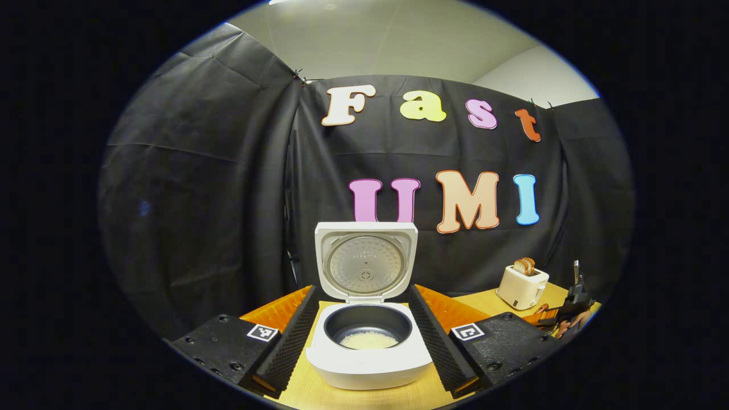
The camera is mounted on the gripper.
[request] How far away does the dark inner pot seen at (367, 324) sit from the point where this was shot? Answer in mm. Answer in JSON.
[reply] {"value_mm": 405}
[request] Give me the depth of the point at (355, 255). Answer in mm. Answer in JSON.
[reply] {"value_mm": 402}
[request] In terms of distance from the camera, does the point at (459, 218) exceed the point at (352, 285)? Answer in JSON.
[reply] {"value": true}
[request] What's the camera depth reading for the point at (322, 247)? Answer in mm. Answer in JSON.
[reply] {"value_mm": 394}
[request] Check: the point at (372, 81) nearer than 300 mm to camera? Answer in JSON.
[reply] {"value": false}
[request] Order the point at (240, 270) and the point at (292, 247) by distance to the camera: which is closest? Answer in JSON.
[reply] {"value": "point at (240, 270)"}
